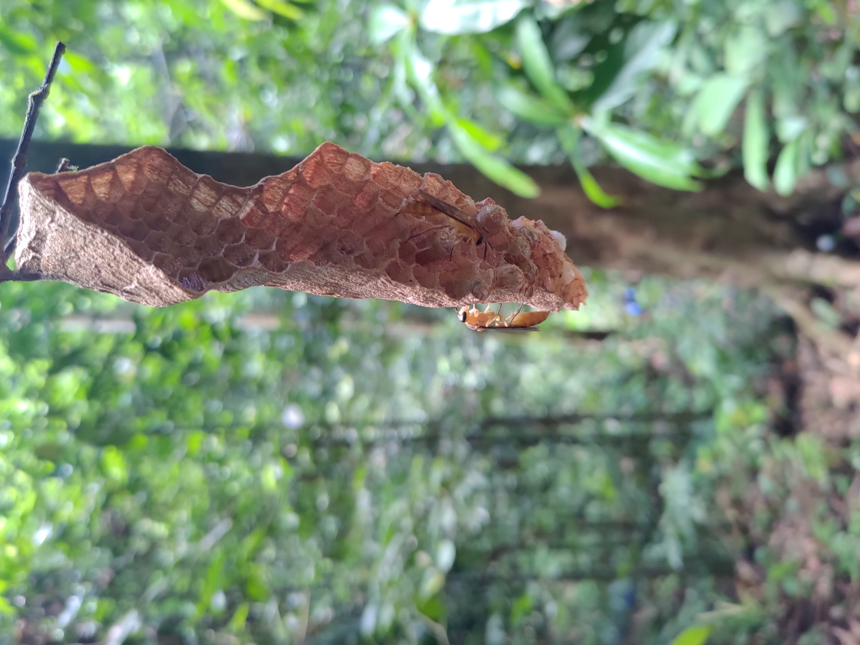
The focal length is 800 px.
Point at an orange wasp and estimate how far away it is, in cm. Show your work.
Position in the image: (447, 212)
Endpoints: (406, 202), (489, 245)
Apparent size = sqrt((489 - 406)^2 + (245 - 202)^2) = 93 px
Real size: about 1.6 cm
Distance = focal length * real size / apparent size = 800 * 1.6 / 93 = 13.8 cm
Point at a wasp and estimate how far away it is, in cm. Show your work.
Position in the image: (500, 321)
Endpoints: (458, 318), (545, 320)
Apparent size = sqrt((545 - 458)^2 + (320 - 318)^2) = 87 px
Real size: about 1.7 cm
Distance = focal length * real size / apparent size = 800 * 1.7 / 87 = 15.6 cm
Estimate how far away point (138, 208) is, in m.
0.125
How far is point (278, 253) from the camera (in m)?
0.130
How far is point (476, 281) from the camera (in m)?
0.137
